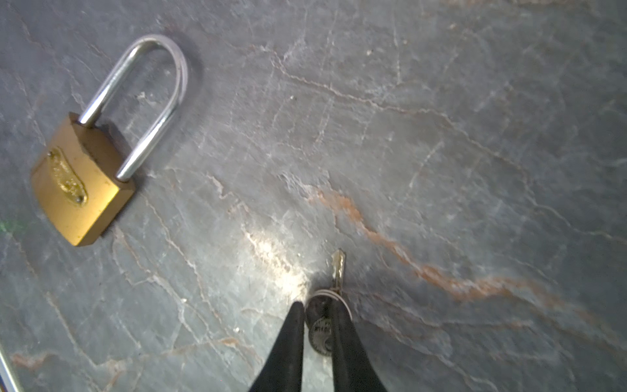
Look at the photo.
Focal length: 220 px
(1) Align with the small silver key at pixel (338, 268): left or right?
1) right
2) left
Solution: 1
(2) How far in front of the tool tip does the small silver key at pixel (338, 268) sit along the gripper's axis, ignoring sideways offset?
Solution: 13 mm
